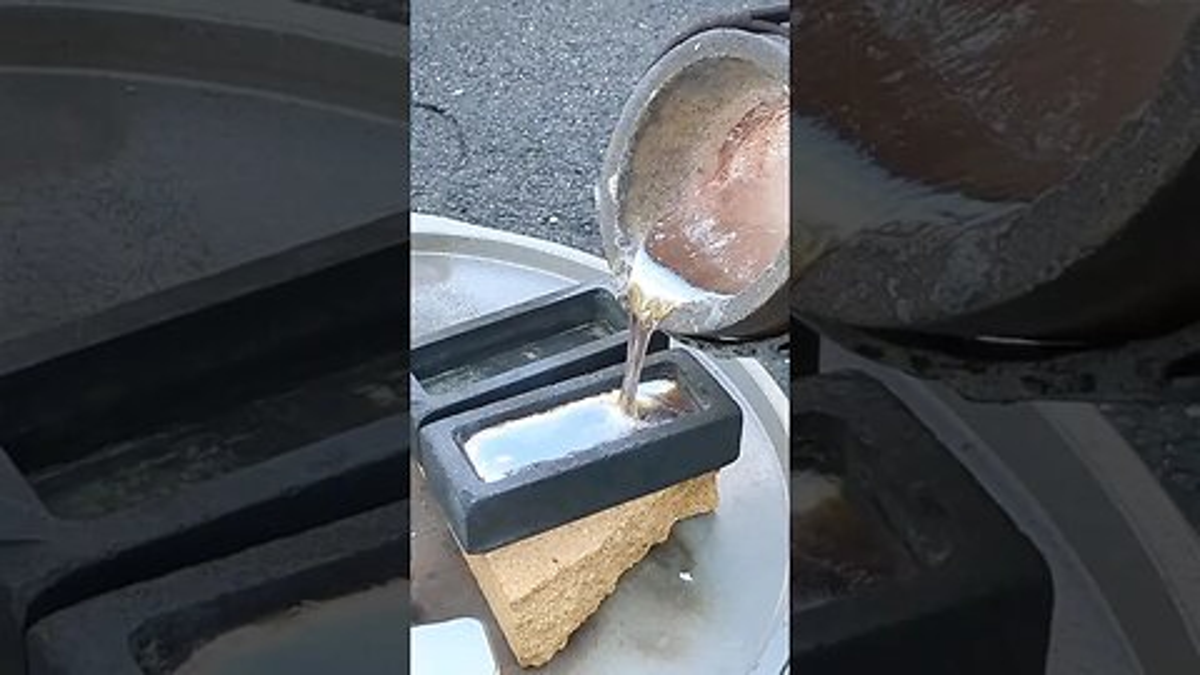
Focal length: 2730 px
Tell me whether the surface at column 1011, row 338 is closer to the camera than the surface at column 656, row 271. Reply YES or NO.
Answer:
YES
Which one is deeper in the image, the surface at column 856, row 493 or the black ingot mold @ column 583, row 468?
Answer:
the black ingot mold @ column 583, row 468
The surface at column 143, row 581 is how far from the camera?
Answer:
69.4 centimeters
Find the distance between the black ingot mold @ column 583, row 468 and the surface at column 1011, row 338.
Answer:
55.5 centimeters
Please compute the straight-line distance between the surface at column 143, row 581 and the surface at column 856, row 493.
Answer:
18.2 centimeters
